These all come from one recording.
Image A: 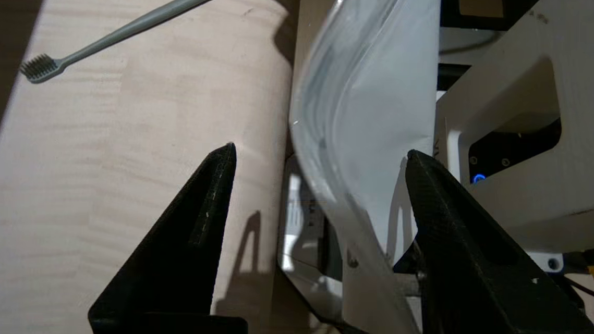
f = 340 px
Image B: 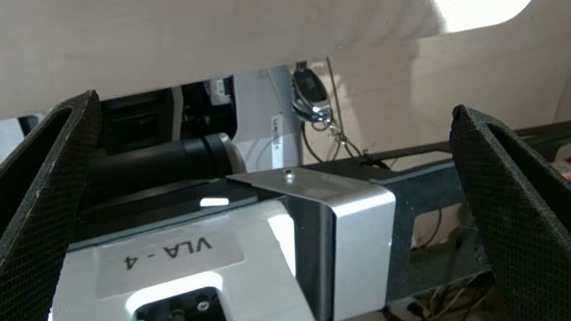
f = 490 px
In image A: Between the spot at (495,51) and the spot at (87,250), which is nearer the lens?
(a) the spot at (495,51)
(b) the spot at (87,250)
b

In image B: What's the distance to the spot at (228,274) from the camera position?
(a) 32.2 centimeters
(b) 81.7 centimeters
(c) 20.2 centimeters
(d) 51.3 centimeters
a

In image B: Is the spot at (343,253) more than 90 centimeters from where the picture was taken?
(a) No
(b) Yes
a

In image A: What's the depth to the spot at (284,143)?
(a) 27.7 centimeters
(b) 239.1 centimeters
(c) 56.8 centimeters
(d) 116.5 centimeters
a

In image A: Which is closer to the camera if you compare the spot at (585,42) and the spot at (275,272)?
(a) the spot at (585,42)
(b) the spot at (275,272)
a

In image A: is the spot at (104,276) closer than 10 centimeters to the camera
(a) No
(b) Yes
a

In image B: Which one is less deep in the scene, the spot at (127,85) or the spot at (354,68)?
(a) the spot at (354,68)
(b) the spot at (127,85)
b

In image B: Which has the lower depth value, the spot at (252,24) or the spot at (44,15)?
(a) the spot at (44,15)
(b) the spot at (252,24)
a

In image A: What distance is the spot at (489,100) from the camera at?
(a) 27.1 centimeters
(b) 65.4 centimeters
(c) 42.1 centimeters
a

